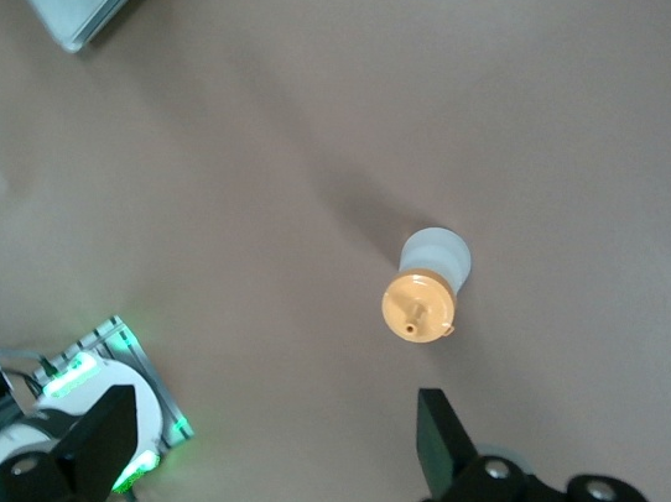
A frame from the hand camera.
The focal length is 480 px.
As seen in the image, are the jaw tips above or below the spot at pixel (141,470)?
In the image, the jaw tips are above the spot at pixel (141,470).
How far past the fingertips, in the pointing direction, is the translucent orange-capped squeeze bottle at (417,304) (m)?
0.185 meters in the pointing direction.
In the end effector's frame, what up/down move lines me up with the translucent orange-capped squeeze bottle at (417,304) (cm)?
Shift 2.2 centimeters down.
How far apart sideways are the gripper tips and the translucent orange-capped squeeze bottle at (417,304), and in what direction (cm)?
Approximately 9.0 centimeters to the right.
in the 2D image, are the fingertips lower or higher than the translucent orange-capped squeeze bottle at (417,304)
In the 2D image, the fingertips appear lower than the translucent orange-capped squeeze bottle at (417,304).
